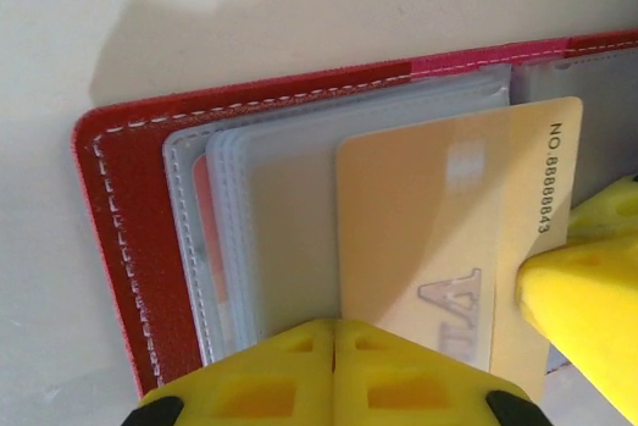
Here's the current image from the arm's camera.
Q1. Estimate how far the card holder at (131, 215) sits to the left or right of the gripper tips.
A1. Left: 31 millimetres.

